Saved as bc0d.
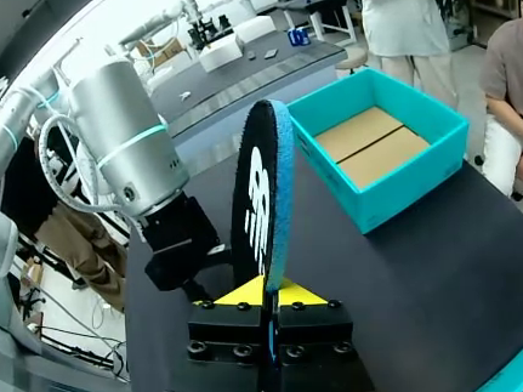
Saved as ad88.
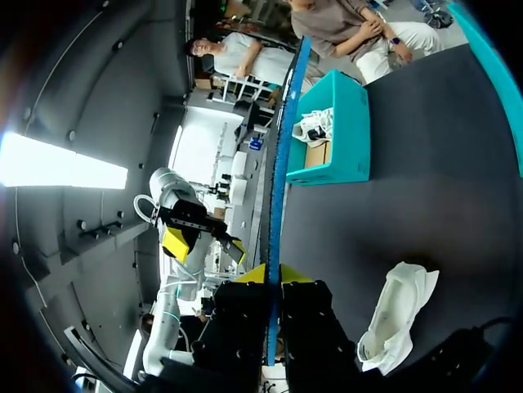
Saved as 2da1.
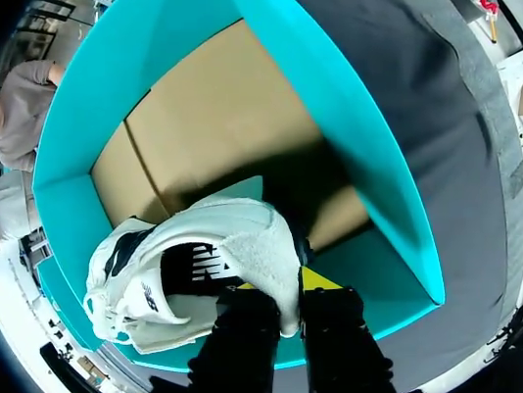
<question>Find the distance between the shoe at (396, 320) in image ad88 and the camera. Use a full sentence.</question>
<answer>The shoe at (396, 320) in image ad88 appears at a camera distance of 6.9 inches.</answer>
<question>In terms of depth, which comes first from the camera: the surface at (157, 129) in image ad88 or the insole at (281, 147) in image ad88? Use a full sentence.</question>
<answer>Between the surface at (157, 129) in image ad88 and the insole at (281, 147) in image ad88, the one more in the foreground is the insole at (281, 147) in image ad88.</answer>
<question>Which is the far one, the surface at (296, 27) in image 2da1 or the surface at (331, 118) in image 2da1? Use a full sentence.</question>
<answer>Between the surface at (331, 118) in image 2da1 and the surface at (296, 27) in image 2da1, the one that lies farther from the camera is the surface at (331, 118) in image 2da1.</answer>
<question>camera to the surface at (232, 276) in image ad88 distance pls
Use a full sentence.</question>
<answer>The surface at (232, 276) in image ad88 has a depth from the camera of 79.7 inches.</answer>
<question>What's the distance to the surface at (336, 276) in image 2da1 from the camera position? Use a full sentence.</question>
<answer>The surface at (336, 276) in image 2da1 is at a depth of 6.3 inches.</answer>
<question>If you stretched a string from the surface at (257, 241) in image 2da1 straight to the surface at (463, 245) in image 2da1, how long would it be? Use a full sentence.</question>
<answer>The straight-line distance between the surface at (257, 241) in image 2da1 and the surface at (463, 245) in image 2da1 is 11.8 inches.</answer>
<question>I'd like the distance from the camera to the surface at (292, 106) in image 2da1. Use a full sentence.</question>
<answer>The range from the camera to the surface at (292, 106) in image 2da1 is 7.5 inches.</answer>
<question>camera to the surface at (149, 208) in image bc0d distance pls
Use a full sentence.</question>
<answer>The surface at (149, 208) in image bc0d sits 10.7 inches from the camera.</answer>
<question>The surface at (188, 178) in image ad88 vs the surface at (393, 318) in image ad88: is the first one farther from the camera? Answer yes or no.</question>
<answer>Yes.</answer>
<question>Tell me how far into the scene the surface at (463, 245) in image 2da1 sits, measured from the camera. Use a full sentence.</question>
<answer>By my estimate, the surface at (463, 245) in image 2da1 is 7.0 inches from the camera.</answer>
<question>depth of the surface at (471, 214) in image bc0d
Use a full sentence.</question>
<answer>Along the camera's viewing axis, the surface at (471, 214) in image bc0d is 15.6 inches out.</answer>
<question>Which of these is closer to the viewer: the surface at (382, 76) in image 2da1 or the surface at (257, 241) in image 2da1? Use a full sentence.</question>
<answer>Looking at the surface at (382, 76) in image 2da1 and the surface at (257, 241) in image 2da1, what sits nearer the lens is the surface at (257, 241) in image 2da1.</answer>
